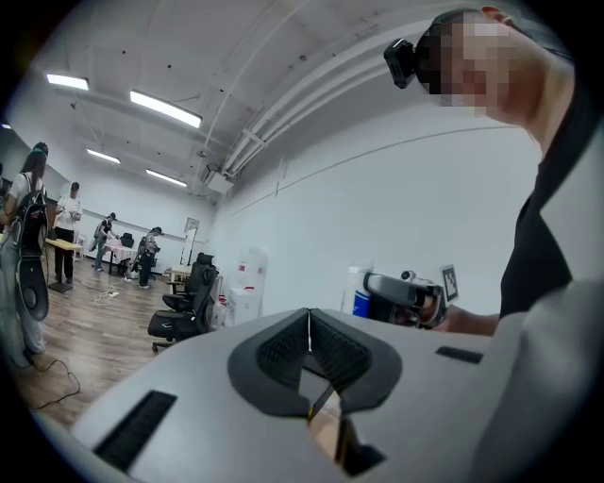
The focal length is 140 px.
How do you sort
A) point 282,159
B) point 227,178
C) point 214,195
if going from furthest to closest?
point 214,195 → point 227,178 → point 282,159

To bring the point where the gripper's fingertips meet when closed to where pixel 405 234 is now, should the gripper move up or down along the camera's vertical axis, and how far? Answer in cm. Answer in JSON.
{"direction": "up", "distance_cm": 9.1}

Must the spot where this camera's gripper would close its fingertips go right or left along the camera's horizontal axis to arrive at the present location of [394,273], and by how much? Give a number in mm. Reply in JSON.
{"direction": "right", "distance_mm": 541}

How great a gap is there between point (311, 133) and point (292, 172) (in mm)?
640

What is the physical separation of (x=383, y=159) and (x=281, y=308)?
1.60 m

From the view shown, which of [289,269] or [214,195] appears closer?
[289,269]

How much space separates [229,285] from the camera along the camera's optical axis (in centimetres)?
233.5

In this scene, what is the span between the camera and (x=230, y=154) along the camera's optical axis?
238.1cm

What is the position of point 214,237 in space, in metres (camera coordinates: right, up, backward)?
(-2.652, 0.100, -3.856)

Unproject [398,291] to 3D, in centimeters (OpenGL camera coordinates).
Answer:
(11.3, -6.1, -14.6)

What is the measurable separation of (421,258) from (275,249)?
4.488ft

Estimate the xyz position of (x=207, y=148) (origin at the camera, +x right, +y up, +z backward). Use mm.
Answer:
(-2088, 1997, -2423)

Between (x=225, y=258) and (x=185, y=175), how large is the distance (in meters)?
3.34

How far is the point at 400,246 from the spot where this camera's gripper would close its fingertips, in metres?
0.88

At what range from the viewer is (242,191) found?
2.98 metres

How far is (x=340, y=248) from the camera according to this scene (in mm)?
1060

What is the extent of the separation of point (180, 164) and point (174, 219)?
73.40 inches

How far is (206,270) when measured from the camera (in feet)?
4.25

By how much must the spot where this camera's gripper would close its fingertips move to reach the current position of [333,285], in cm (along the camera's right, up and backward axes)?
(21.5, -28.1, -91.5)

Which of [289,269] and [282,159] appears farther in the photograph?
[282,159]

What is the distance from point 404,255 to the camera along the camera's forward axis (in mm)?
749

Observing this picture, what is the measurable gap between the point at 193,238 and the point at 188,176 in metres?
2.26

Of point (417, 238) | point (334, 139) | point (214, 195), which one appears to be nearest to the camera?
point (417, 238)

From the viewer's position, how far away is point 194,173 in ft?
11.55

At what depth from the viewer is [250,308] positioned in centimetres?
145.4

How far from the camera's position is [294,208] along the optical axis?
5.030ft

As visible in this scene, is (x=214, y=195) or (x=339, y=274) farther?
(x=214, y=195)
